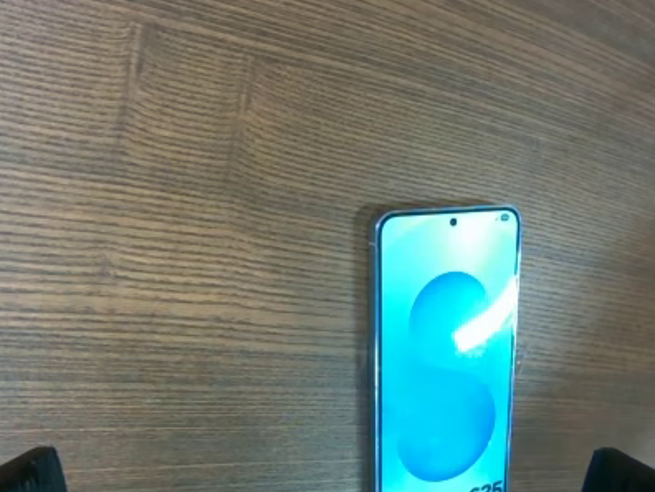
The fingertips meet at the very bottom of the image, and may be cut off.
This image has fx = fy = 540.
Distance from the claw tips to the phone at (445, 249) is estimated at 5.5 inches.
